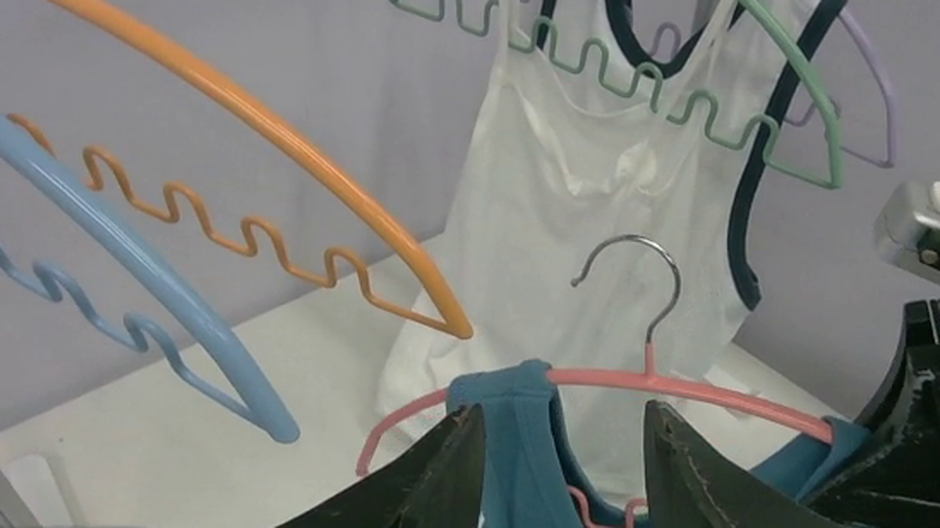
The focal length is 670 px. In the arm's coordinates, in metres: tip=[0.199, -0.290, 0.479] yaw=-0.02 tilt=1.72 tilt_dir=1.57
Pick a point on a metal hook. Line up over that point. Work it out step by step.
Metal hook: at (630, 237)
Where the gripper would land: below the picture
Offset right in the picture ≈ 0.078 m
Offset up in the picture ≈ 0.374 m
Picture right, in the arm's axes = (cos(yaw), sin(yaw)) = (cos(-0.02), sin(-0.02)) = (1.000, -0.020)
Picture up, in the arm's axes = (-sin(yaw), cos(yaw)) = (0.020, 1.000)
Move = offset right * picture right + offset up * picture up = 0.078 * (1.000, -0.020) + 0.374 * (0.020, 1.000) = (0.085, 0.372) m
Goal = tip + move = (0.199, -0.290) + (0.085, 0.372) = (0.284, 0.082) m
Length of the move = sqrt(0.085^2 + 0.372^2) = 0.382 m
Lined up before moving (within 0.02 m)? 0.382 >= 0.02, so no
